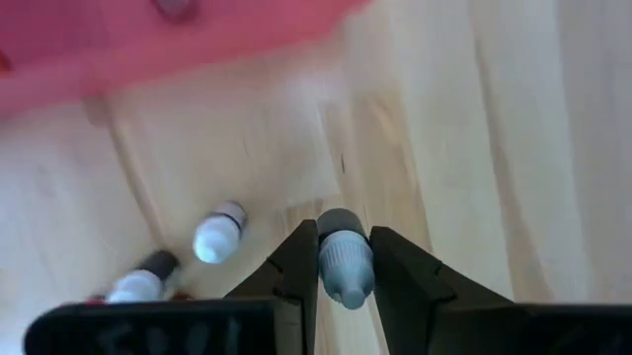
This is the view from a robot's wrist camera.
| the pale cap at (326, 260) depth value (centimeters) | 9 |
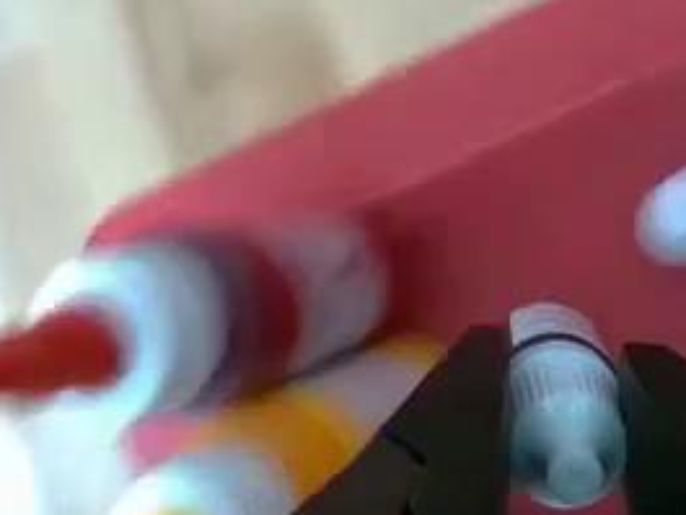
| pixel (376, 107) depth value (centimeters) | 22 |
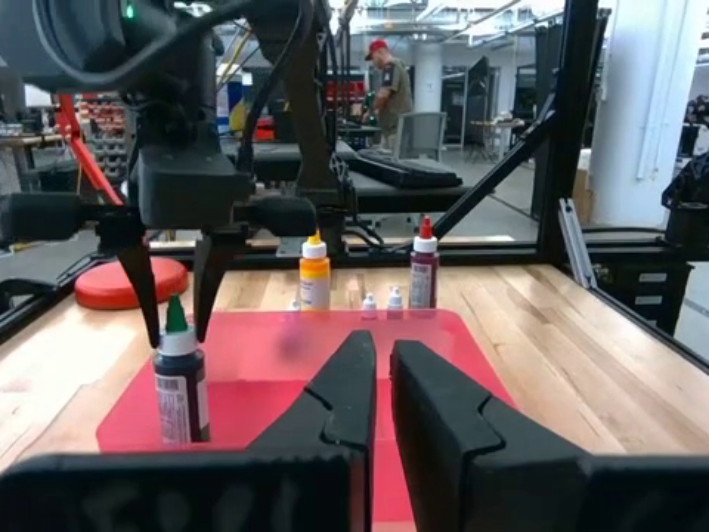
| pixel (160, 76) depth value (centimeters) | 27 |
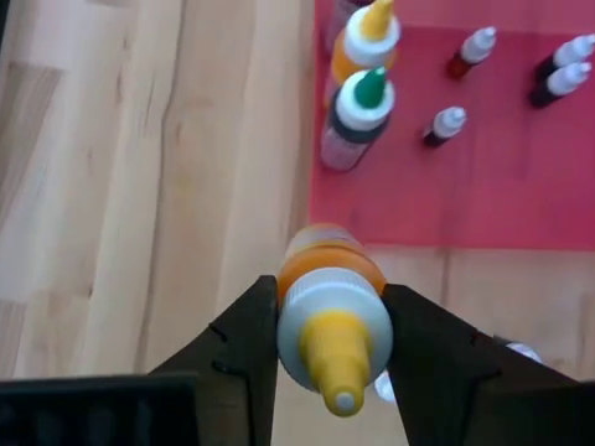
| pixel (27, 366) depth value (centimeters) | 28 |
